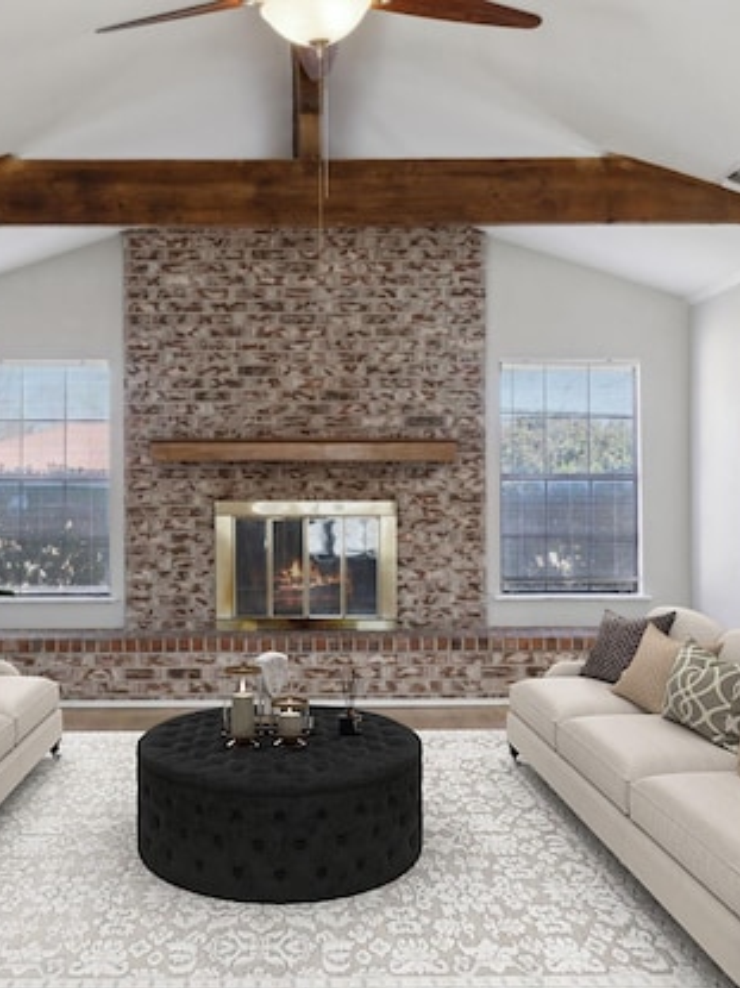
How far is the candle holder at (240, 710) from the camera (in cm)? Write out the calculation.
Opposite edges: (241, 664), (241, 744)
True size ≈ 31.7 cm
Apparent size = 744 - 664 = 80 px
Focal length ≈ 980 px
Distance from the camera = focal length * true size / apparent size = 980 * 31.7 / 80 = 388.3 cm
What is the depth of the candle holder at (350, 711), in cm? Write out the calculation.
Opposite edges: (350, 669), (349, 736)
True size ≈ 27.9 cm
Apparent size = sqrt((350 - 349)^2 + (736 - 669)^2) = 67 px
Distance from the camera = focal length * true size / apparent size = 980 * 27.9 / 67 = 408.1 cm
